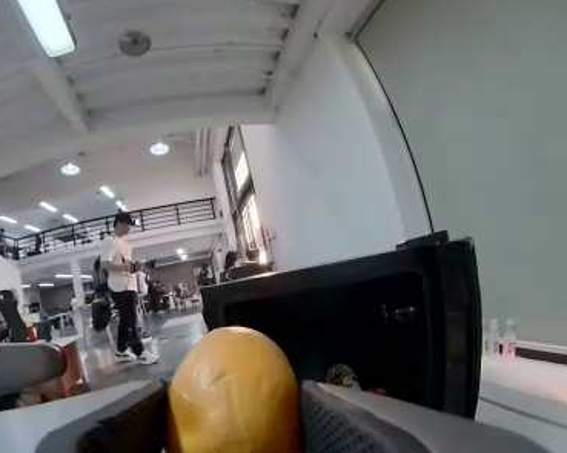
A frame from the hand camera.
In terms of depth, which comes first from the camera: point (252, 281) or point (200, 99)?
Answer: point (252, 281)
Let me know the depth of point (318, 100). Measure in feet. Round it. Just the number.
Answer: 6
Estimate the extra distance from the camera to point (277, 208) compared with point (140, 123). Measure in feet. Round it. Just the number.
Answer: 4
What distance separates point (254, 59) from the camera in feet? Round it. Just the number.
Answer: 7
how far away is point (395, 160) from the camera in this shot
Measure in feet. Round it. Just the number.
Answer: 5
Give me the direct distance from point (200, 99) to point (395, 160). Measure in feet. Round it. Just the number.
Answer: 7
